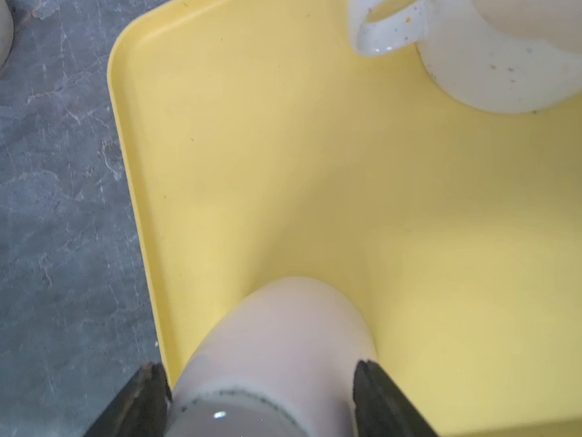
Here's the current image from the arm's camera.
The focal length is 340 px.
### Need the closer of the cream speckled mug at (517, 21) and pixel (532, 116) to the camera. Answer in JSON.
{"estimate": "cream speckled mug at (517, 21)"}

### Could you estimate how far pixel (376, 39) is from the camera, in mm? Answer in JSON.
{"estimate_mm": 170}

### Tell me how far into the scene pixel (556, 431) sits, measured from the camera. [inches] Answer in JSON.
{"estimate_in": 6.6}

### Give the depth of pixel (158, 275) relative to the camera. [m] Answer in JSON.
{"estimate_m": 0.200}

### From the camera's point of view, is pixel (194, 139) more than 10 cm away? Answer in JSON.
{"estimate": true}

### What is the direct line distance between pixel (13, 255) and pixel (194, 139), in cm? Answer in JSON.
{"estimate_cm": 16.3}

